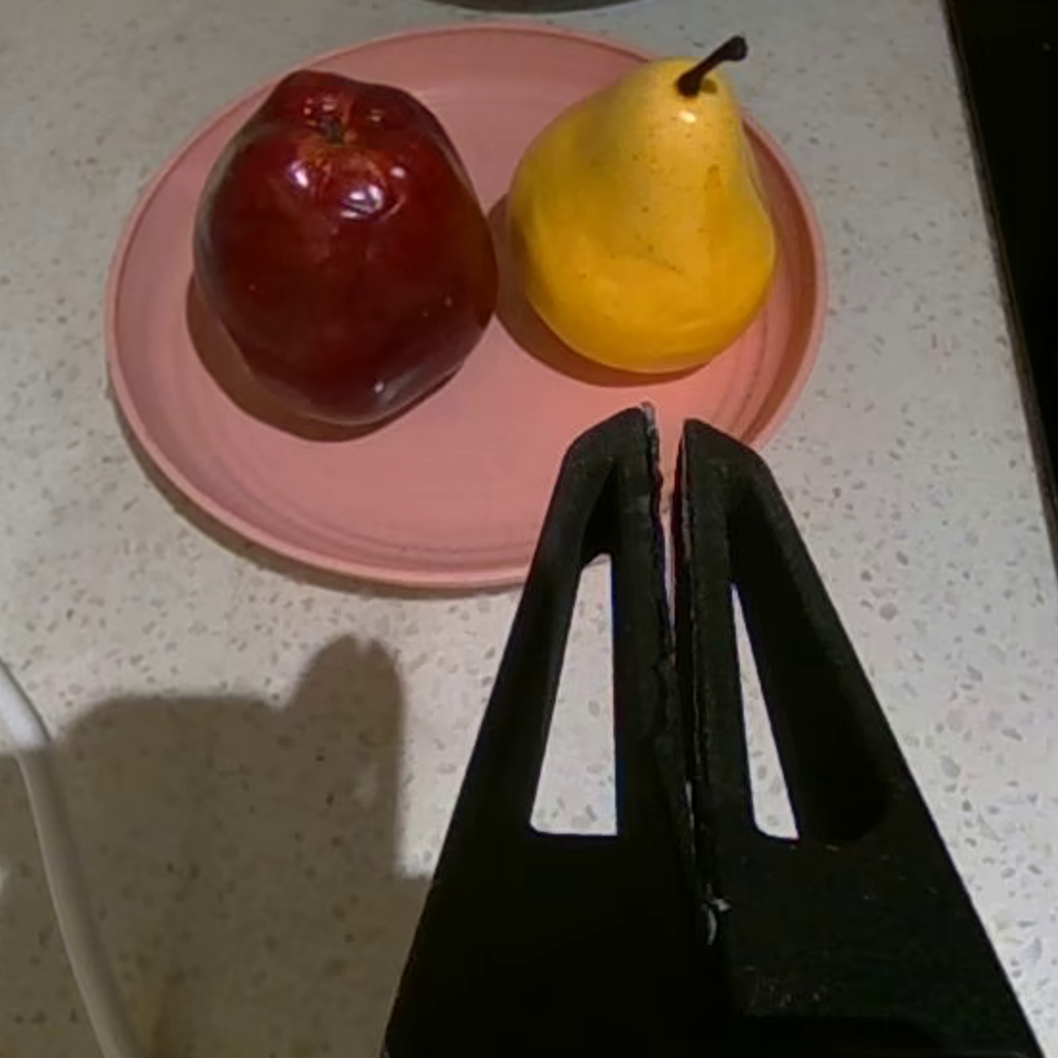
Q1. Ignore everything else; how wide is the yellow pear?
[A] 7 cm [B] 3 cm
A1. [A]

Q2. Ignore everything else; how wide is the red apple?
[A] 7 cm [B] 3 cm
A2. [A]

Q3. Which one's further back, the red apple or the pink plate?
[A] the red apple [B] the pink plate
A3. [B]

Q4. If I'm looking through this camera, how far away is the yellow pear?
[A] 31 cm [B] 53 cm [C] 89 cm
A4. [A]

